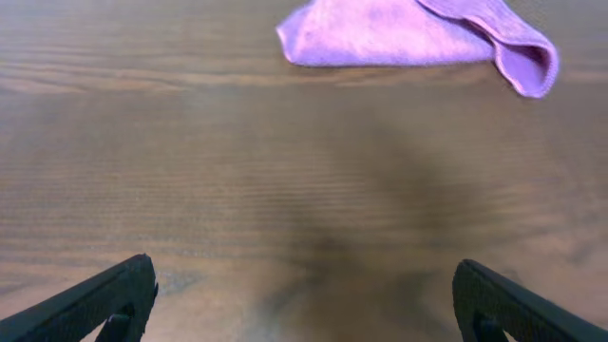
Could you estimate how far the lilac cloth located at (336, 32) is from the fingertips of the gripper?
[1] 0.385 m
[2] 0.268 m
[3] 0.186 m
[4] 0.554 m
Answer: [2]
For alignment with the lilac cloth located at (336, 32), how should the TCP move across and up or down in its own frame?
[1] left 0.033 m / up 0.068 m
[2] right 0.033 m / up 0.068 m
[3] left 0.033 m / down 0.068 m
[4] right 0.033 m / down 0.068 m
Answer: [2]
